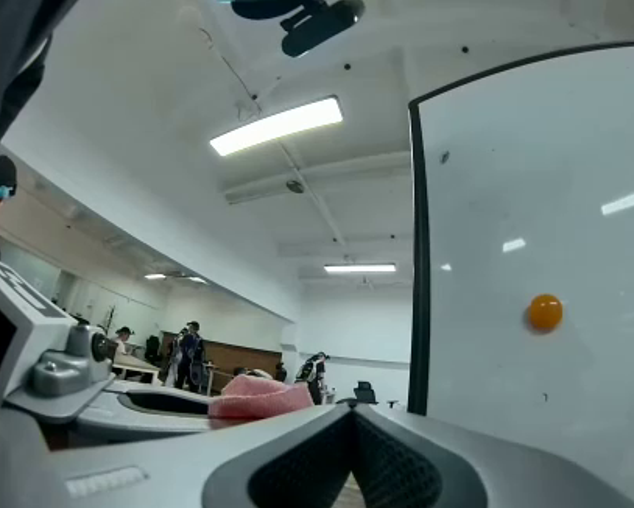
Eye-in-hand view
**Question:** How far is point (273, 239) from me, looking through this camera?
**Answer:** ~4.738m

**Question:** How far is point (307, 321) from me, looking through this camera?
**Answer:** ~5.264m

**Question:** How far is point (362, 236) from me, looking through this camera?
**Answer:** ~4.082m

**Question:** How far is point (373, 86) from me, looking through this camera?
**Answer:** ~2.118m

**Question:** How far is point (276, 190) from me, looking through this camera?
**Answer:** ~3.382m

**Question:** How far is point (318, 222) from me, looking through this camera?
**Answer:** ~4.016m

